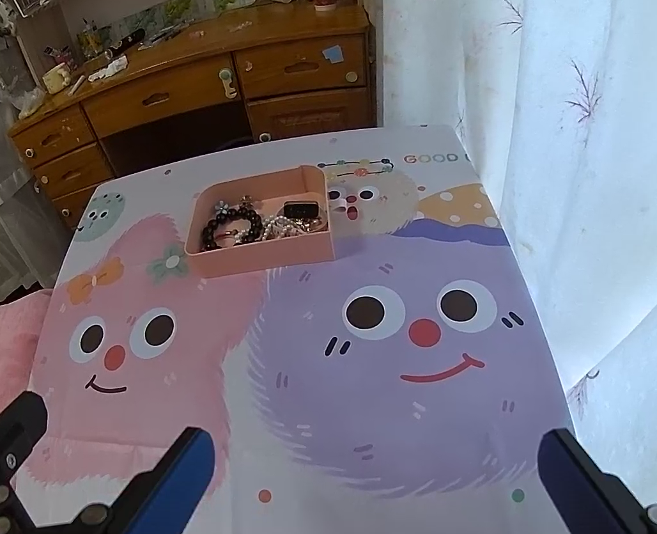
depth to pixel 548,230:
0.33 m.
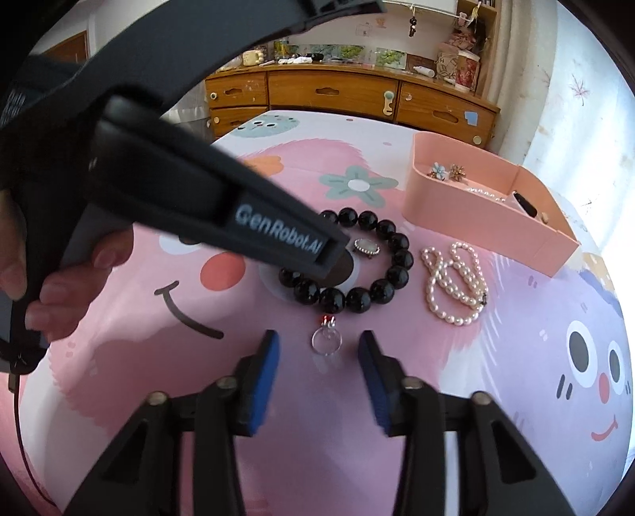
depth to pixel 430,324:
0.13 m.
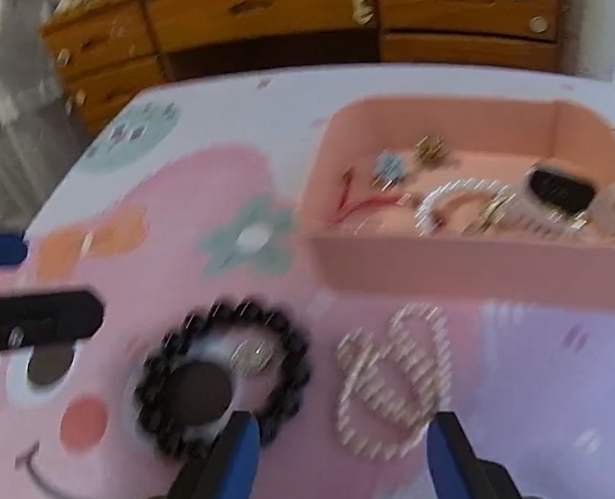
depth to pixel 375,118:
0.29 m.
